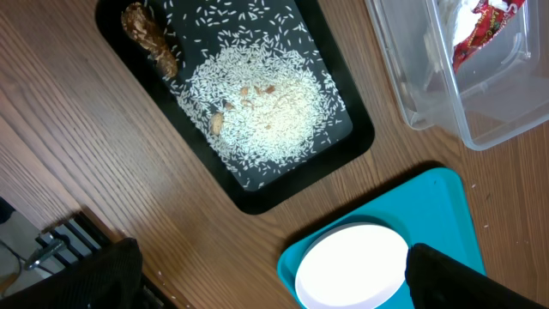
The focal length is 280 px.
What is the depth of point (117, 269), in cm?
8.1
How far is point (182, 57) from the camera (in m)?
0.292
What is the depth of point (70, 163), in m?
0.317
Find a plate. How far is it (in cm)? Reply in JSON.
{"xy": [352, 266], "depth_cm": 44.9}
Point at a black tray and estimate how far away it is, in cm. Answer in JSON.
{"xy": [256, 189], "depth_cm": 37.0}
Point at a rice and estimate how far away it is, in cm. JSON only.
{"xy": [256, 112], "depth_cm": 32.8}
